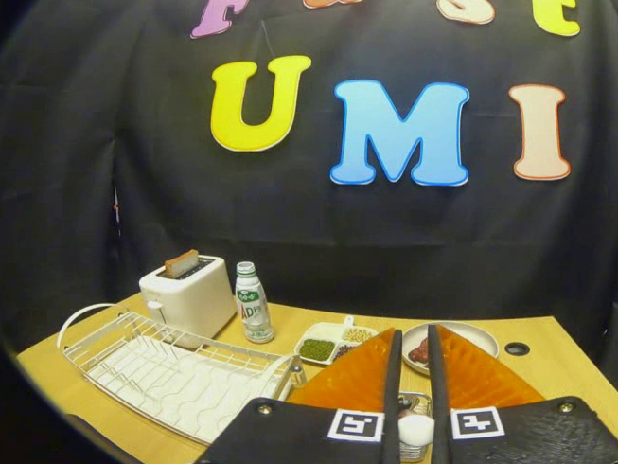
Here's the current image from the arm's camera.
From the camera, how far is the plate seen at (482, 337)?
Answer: 53.0 centimeters
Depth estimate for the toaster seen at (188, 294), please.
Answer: 55.4 centimeters
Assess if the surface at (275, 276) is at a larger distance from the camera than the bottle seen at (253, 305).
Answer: Yes
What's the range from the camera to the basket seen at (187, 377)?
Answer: 47.4 centimeters
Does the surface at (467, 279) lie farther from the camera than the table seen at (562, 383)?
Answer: Yes
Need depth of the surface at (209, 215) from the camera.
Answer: 87.3 centimeters
